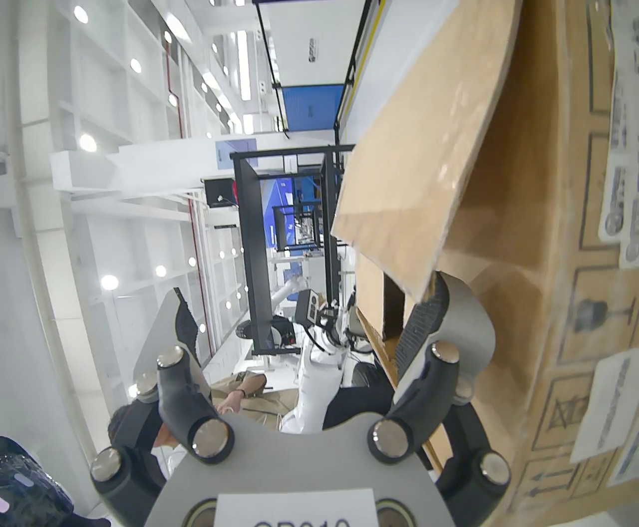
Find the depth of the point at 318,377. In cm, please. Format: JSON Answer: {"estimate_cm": 61.2}
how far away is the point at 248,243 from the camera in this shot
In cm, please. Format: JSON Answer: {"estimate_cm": 91.4}
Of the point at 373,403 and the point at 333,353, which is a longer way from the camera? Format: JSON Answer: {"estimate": "point at 373,403"}
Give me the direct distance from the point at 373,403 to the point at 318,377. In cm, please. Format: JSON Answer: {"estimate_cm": 43.8}
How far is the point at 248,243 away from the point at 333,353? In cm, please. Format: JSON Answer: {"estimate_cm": 53.6}
